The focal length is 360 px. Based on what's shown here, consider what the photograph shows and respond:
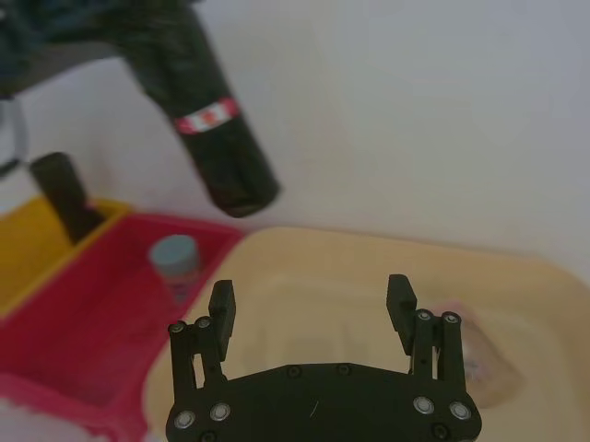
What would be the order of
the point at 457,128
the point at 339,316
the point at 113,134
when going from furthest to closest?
the point at 113,134 → the point at 339,316 → the point at 457,128

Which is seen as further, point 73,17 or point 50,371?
point 50,371

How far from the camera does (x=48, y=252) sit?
553mm

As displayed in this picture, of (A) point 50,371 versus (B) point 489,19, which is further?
(A) point 50,371

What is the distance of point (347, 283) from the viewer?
0.44 meters

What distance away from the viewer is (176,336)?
142 mm

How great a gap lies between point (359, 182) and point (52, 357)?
0.39 metres

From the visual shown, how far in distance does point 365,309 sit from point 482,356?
12.5cm

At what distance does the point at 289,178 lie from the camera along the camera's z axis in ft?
1.36

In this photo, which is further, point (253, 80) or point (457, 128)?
point (253, 80)

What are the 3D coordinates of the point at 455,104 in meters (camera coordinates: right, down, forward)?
(0.138, -0.102, 0.313)

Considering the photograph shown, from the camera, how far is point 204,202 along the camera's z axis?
475mm

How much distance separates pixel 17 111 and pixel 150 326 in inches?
13.55

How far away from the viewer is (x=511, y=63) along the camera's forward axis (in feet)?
0.92

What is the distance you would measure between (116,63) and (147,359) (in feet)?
1.03

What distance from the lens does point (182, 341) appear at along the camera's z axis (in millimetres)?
141

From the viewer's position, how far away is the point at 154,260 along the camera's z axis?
39.1 cm

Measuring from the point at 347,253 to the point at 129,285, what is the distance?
11.36 inches

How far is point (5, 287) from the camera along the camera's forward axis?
0.49m

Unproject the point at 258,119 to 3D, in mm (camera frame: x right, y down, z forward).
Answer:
(-40, -108, 382)

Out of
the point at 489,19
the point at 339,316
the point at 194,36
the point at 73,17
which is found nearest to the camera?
the point at 73,17

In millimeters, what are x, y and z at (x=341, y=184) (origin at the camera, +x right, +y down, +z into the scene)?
(49, -40, 397)

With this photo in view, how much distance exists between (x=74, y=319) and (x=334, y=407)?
1.403 ft
